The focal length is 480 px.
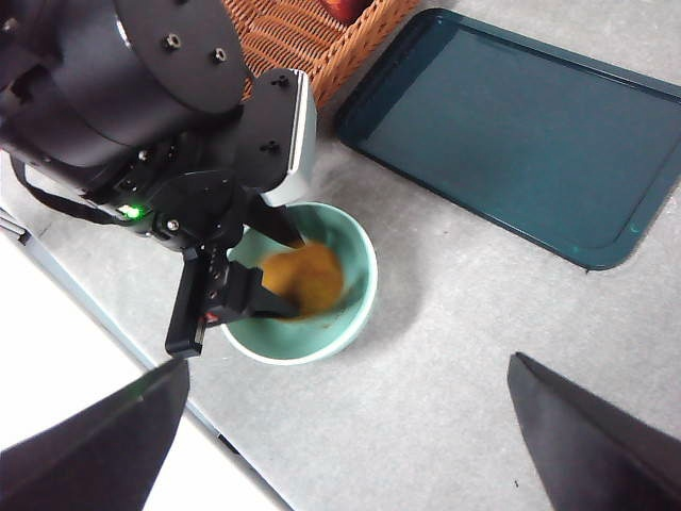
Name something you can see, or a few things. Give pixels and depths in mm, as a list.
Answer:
- flat dark tray [511, 132]: 393 mm

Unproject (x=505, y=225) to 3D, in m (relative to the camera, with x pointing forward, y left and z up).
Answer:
(0.361, -0.118, 0.022)

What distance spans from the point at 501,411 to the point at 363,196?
0.656 feet

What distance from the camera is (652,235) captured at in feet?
1.104

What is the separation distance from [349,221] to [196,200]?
0.121 meters

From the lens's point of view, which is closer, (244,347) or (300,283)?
(244,347)

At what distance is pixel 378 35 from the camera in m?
0.445

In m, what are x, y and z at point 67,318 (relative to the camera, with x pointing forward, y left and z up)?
(0.442, 0.258, -0.059)

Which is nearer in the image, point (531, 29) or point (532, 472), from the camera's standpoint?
point (532, 472)

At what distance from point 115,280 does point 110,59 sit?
334 mm

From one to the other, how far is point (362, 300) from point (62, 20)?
9.48 inches

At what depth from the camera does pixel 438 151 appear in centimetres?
40.3

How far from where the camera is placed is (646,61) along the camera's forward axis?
0.389 metres

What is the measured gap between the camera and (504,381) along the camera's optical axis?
1.069ft

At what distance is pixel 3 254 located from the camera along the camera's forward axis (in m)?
0.494

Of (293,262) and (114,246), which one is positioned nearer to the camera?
(293,262)

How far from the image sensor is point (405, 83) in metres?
0.442

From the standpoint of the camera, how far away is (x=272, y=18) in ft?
1.669
